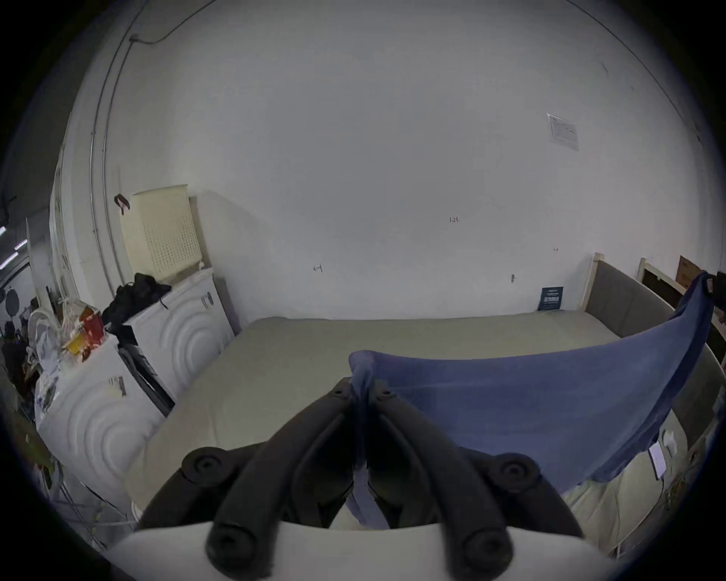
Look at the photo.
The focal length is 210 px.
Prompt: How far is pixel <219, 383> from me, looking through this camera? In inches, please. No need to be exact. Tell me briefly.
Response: 27 in from the camera.

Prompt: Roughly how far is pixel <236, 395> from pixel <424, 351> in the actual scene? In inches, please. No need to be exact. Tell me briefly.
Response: Around 29 in, point to point.

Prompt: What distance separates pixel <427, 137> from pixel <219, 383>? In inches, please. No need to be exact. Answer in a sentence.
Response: The distance is about 51 in.

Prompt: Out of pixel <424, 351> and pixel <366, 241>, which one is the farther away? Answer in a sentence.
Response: Pixel <366, 241> is further away.

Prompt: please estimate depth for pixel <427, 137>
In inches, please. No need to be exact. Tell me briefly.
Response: Depth: 28 in.

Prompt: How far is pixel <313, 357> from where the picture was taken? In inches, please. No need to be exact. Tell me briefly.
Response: Roughly 32 in from the viewpoint.

